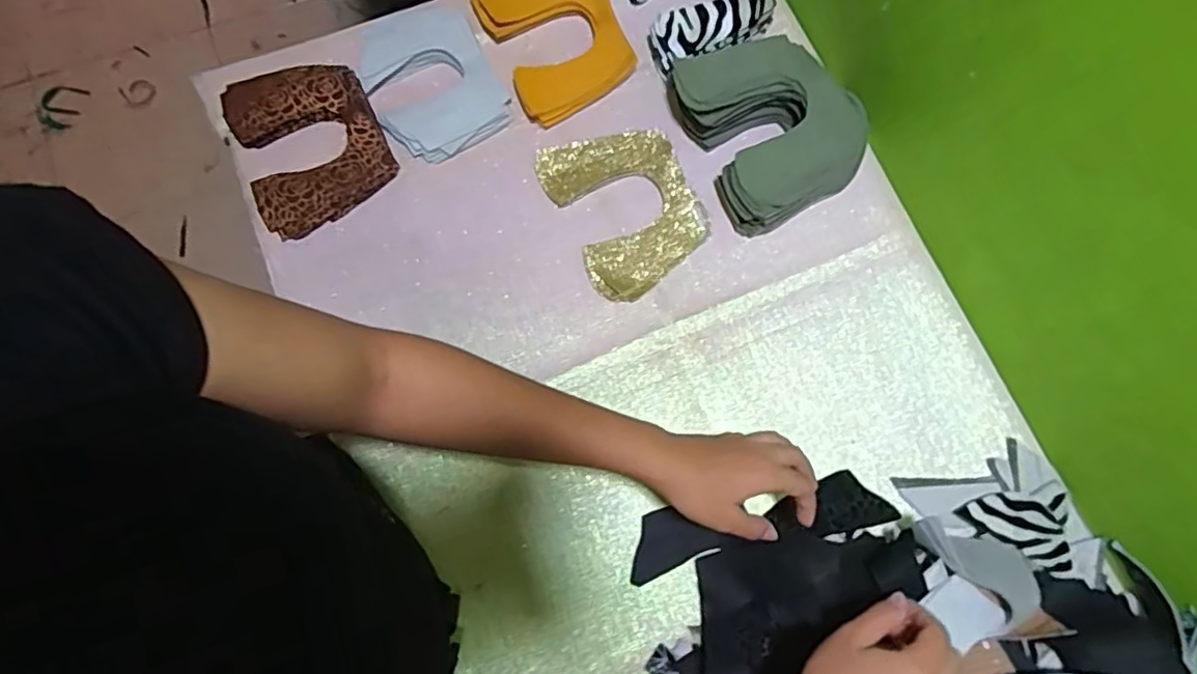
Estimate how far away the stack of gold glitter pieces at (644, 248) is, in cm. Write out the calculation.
Edge pixels: (567, 143), (645, 294)
Actual size ≈ 16.8 cm
Size in pixels = sqrt((645 - 567)^2 + (294 - 143)^2) = 170 px
Focal length ≈ 650 px
Depth = focal length * actual size / size in pixels = 650 * 16.8 / 170 = 64.2 cm
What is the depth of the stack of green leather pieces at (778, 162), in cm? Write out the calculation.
Edge pixels: (686, 58), (776, 228)
Actual size ≈ 18.8 cm
Size in pixels = sqrt((776 - 686)^2 + (228 - 58)^2) = 192 px
Depth = focal length * actual size / size in pixels = 650 * 18.8 / 192 = 63.6 cm
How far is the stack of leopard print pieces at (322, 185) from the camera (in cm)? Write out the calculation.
Edge pixels: (273, 72), (340, 218)
Actual size ≈ 15.8 cm
Size in pixels = sqrt((340 - 273)^2 + (218 - 72)^2) = 161 px
Depth = focal length * actual size / size in pixels = 650 * 15.8 / 161 = 63.8 cm
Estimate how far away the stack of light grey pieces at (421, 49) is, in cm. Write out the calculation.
Edge pixels: (394, 16), (467, 149)
Actual size ≈ 15.2 cm
Size in pixels = sqrt((467 - 394)^2 + (149 - 16)^2) = 152 px
Depth = focal length * actual size / size in pixels = 650 * 15.2 / 152 = 65.0 cm
